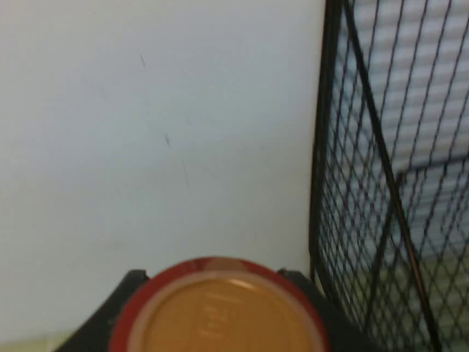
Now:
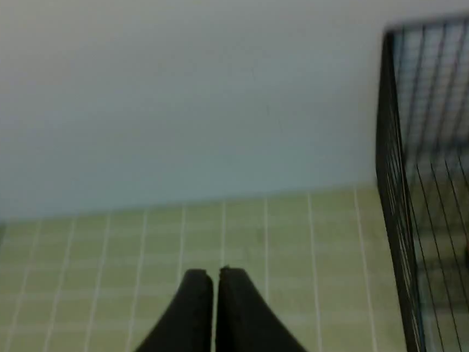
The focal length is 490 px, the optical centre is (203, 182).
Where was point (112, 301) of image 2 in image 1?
out of view
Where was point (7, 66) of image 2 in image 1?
out of view
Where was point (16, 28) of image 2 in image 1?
out of view
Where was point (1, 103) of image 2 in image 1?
out of view
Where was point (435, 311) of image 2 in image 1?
out of view
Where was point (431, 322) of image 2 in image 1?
out of view
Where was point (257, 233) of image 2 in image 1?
out of view
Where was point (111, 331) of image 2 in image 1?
out of view
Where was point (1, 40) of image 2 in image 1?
out of view
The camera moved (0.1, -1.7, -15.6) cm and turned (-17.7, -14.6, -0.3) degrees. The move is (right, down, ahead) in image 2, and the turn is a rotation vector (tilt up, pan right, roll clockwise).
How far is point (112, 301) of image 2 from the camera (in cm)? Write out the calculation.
In image 1: out of view, so can't triangulate
Estimated depth: about 53.0 cm
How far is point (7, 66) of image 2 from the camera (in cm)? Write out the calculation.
In image 1: out of view, so can't triangulate
Estimated depth: about 39.4 cm
